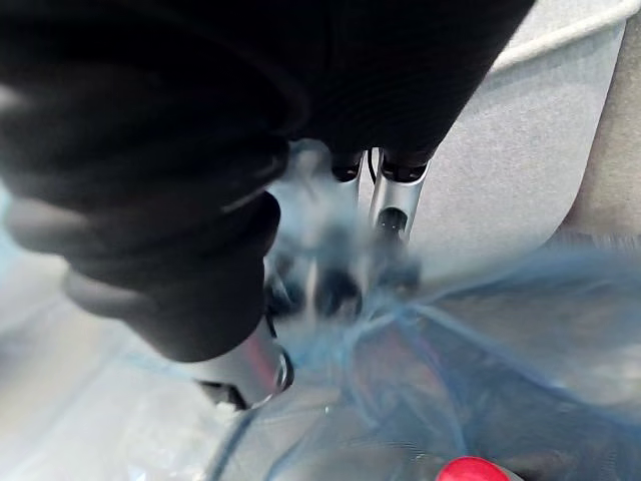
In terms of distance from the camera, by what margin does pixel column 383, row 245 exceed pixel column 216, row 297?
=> 11.1 cm behind.
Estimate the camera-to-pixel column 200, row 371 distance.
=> Close to 8.8 cm.
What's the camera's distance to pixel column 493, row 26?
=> Approximately 5.5 cm.
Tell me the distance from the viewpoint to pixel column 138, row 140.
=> Maybe 4.4 cm.
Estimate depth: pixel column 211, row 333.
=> It's 8.3 cm away.
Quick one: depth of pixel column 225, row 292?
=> Close to 7.5 cm.
